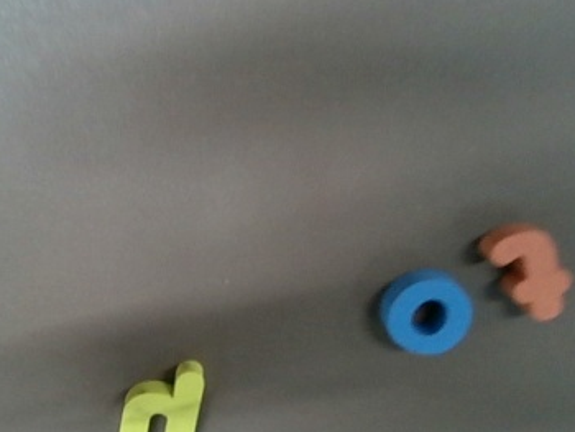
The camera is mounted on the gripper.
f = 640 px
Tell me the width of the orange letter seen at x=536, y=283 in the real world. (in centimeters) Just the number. 1.8
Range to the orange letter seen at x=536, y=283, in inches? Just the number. 7.2
